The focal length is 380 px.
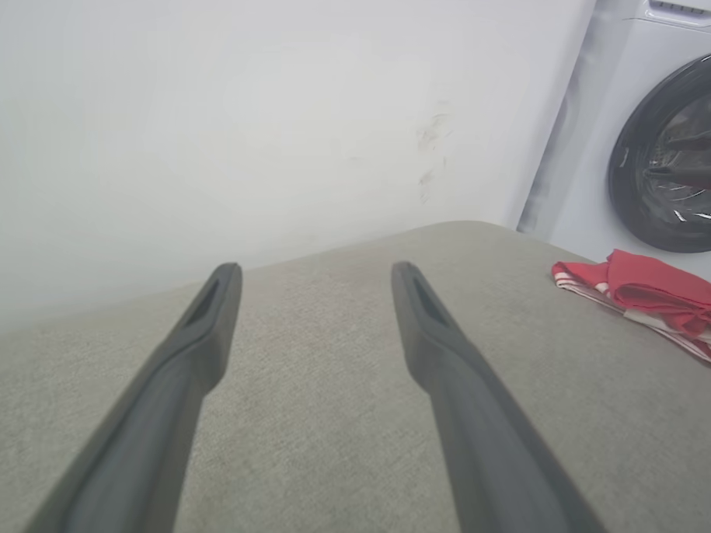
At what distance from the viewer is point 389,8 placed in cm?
54.9

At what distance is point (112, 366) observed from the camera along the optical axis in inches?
9.66

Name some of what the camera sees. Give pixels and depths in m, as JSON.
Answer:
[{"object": "white wall", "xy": [144, 99], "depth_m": 0.389}, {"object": "garment", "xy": [681, 315], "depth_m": 0.370}, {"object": "washing machine", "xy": [625, 99], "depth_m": 0.908}]

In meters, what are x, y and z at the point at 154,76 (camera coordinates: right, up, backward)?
(-0.218, 0.207, -0.386)

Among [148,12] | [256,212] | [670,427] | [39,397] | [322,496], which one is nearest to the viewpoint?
[322,496]

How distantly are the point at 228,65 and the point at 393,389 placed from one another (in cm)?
40.6

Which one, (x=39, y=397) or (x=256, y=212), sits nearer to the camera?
(x=39, y=397)

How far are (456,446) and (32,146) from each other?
17.94 inches

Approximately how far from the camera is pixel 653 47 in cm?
85.5

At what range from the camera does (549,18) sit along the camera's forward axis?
2.696 ft

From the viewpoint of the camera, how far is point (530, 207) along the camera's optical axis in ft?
3.738

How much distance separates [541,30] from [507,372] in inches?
33.63

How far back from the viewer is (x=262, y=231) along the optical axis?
566mm

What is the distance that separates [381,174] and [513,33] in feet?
1.379

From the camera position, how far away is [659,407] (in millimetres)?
286

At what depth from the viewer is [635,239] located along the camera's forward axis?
104.3cm

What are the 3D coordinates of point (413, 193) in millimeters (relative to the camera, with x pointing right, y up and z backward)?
(114, 147, -764)

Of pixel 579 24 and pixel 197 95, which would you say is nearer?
pixel 197 95
